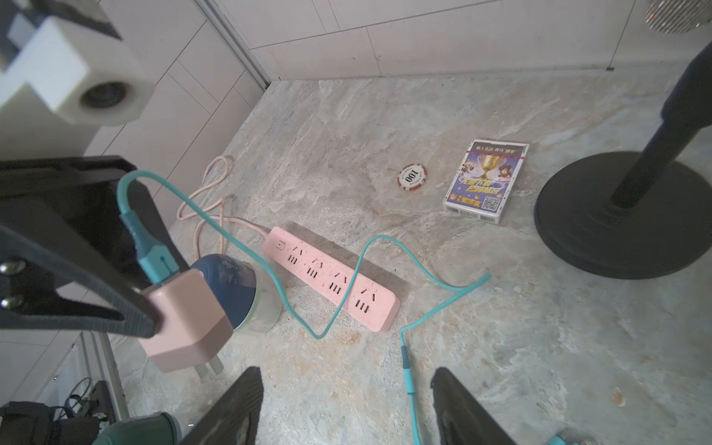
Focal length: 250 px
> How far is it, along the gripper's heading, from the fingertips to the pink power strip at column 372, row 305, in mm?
154
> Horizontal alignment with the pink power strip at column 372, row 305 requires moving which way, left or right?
right
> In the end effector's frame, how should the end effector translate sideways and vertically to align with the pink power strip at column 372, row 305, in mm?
right 28 / down 100
